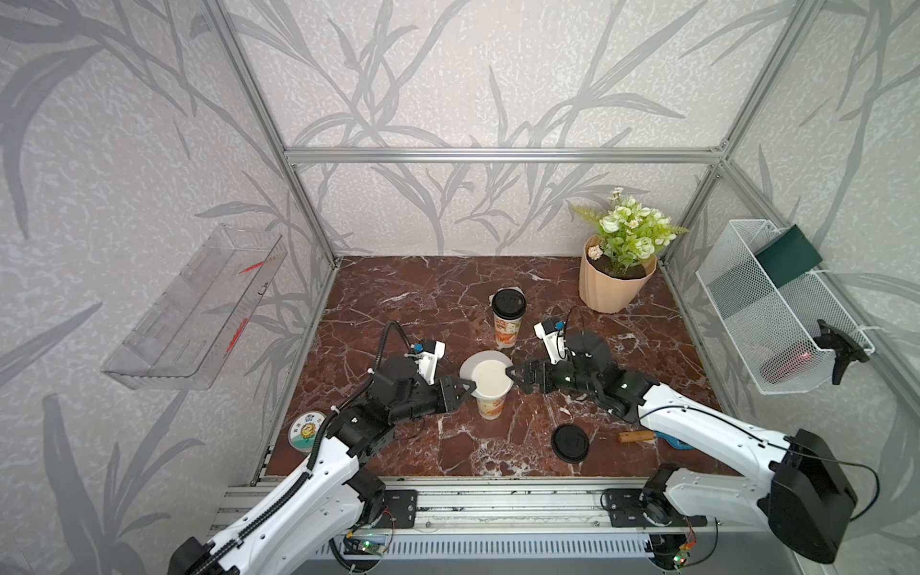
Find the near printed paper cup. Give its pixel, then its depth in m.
(507, 330), 0.919 m
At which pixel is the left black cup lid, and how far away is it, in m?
(507, 304), 0.881 m
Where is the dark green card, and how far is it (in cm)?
(784, 259), 73.3 cm
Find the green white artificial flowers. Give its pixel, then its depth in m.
(629, 233), 0.855 m
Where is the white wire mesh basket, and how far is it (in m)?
(801, 329), 0.610 m
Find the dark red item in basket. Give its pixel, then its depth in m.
(793, 357), 0.627 m
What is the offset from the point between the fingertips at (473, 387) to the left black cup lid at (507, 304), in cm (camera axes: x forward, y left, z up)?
13.7, -8.0, 17.1
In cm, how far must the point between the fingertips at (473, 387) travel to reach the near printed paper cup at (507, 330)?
21.8
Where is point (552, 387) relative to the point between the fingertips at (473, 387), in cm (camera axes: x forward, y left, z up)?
-3.1, -16.1, 1.0
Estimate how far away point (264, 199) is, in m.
0.918
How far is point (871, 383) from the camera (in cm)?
62.1
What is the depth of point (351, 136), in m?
0.939
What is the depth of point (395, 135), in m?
0.939
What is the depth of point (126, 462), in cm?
56.6
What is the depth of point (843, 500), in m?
0.430
